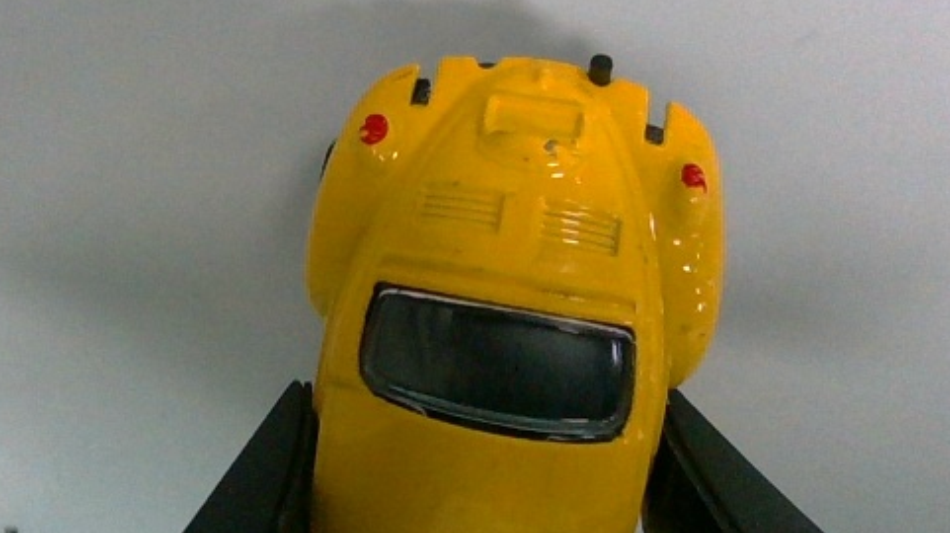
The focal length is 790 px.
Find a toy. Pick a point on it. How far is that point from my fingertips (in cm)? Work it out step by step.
Where the fingertips would meet: at (457, 386), depth ≈ 10.2 cm
Toy: at (490, 407), depth ≈ 7.4 cm
Forward = object depth − fingertip depth = 7.4 − 10.2 = -2.8 cm
Right of the fingertips ≈ 0.1 cm
Down from the fingertips ≈ -0.4 cm
Straight-line distance = √(forward² + right² + down²) = √((-2.8)² + 0.1² + (-0.4)²) = 2.8 cm
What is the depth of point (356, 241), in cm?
8.6
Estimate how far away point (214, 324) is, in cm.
13.6
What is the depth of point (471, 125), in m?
0.081
